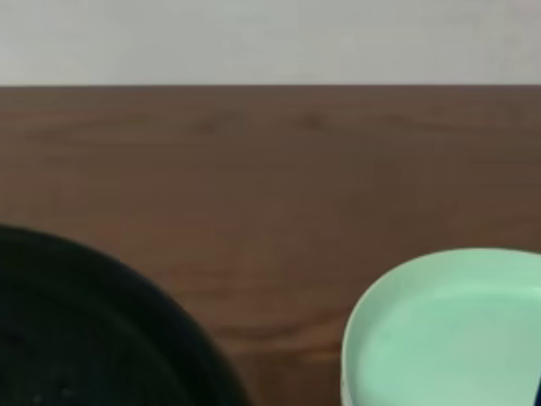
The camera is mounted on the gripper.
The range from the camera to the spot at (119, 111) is 54.3 centimetres.
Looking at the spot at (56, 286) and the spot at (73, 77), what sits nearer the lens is the spot at (56, 286).
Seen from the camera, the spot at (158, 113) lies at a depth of 54.3 centimetres.
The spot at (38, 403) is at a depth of 28.4 centimetres.
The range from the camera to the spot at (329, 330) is 34.1 centimetres.
